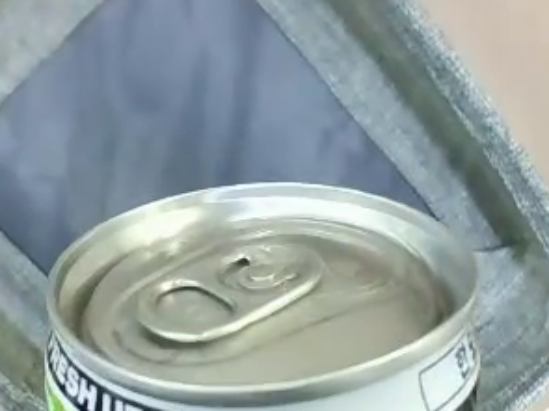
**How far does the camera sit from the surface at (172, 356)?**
Roughly 9.3 cm from the viewpoint.

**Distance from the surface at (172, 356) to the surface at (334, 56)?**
They're about 23.4 cm apart.

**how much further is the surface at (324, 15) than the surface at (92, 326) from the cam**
20.3 cm more distance.

